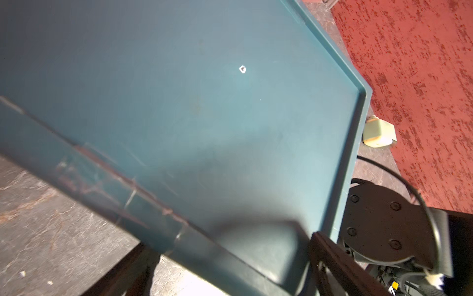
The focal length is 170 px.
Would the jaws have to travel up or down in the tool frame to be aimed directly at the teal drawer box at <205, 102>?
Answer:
Move up.
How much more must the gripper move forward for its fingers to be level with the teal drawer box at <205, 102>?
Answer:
2.9 centimeters from the fingertips.
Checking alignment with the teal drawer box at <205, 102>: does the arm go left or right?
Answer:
Left, no doubt.
